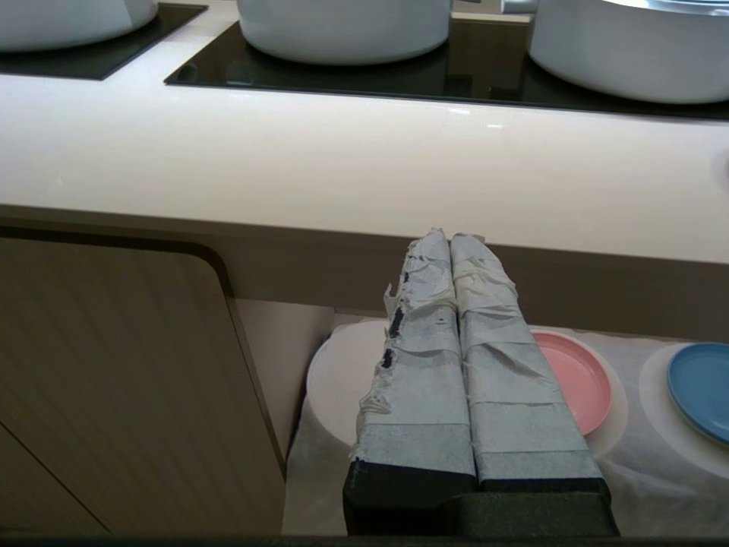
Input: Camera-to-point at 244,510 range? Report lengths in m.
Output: 0.830 m
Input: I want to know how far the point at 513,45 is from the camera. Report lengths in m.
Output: 0.721 m
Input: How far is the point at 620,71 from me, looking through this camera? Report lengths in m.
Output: 0.556 m
